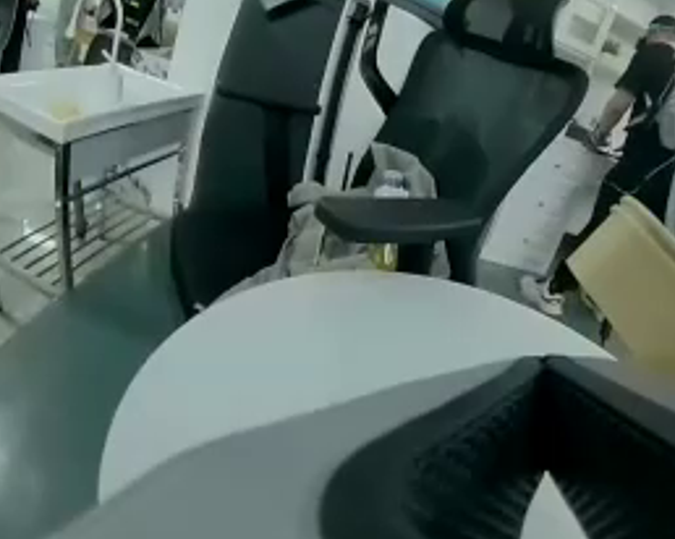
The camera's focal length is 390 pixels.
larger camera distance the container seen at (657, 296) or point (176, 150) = point (176, 150)
